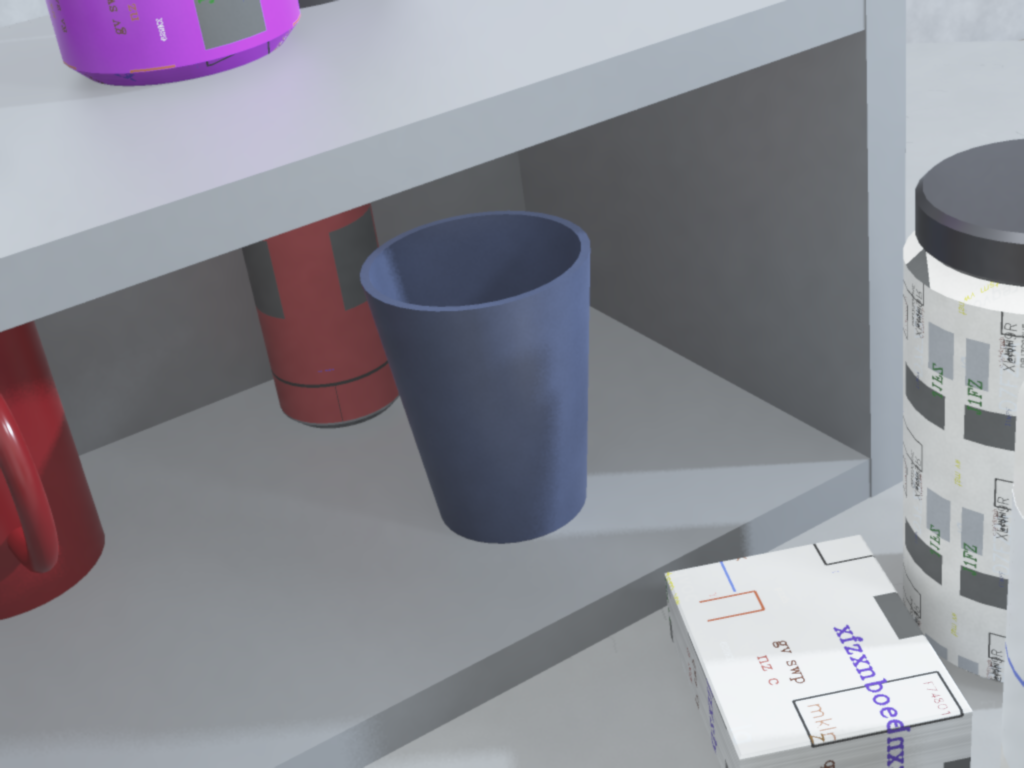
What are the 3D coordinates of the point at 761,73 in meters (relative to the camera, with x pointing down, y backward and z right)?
(-0.106, -0.491, 0.085)

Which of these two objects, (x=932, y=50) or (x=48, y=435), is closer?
(x=48, y=435)

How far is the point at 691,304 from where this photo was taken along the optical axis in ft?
1.907

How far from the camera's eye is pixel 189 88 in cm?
42.3

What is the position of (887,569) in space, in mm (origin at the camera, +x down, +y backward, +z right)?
(63, -489, 127)

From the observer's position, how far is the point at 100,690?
46.1 centimetres

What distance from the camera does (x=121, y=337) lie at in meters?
0.587

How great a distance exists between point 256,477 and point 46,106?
185 millimetres

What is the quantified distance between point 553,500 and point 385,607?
6.8 cm

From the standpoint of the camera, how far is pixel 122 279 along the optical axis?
13.45 inches

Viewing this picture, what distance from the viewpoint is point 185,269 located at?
591 millimetres

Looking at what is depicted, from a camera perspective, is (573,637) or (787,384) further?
(787,384)

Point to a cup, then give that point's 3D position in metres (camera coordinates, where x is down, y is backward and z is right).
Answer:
(491, 365), at (-0.006, -0.457, -0.007)

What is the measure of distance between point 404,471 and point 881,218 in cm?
20.1

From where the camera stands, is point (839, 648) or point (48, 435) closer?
point (839, 648)

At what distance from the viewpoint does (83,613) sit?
0.499 meters

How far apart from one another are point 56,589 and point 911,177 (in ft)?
1.626

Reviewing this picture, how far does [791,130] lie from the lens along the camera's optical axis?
1.603 feet
